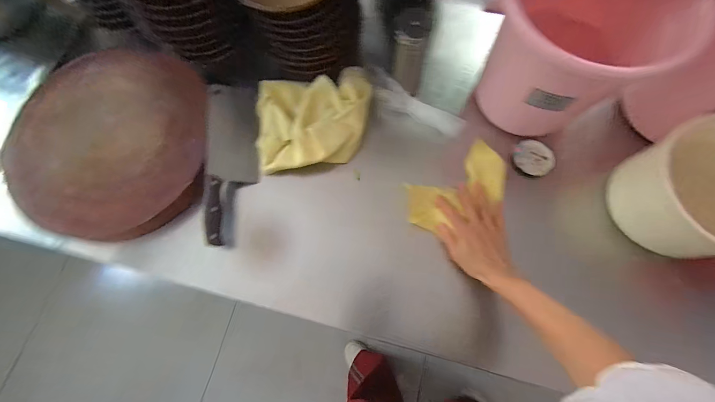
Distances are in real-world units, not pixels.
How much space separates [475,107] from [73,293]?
187.2 cm

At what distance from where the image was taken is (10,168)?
21.70 inches

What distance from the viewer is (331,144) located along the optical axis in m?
0.538

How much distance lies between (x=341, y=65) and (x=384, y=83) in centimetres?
9.2

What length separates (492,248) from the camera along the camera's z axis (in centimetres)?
46.4

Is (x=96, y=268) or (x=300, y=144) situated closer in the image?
(x=300, y=144)

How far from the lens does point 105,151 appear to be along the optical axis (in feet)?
1.799

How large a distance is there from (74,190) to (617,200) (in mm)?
924

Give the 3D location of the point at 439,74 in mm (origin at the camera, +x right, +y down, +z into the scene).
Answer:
(207, -321, 764)

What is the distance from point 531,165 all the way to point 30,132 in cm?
93.5

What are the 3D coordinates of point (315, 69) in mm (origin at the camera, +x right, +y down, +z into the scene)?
(-81, -256, 586)

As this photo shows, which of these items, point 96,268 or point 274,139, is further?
point 96,268

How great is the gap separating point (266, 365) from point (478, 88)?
4.963 ft

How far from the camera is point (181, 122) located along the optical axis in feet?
1.877

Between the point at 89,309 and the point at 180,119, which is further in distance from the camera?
the point at 89,309

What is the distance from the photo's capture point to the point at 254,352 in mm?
1442

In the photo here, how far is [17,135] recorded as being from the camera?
574 mm

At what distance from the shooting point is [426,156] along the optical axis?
0.701m

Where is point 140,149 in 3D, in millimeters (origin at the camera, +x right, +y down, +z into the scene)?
(-402, -95, 559)

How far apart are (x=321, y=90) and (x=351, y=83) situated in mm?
58

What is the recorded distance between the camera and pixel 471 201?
1.707 ft
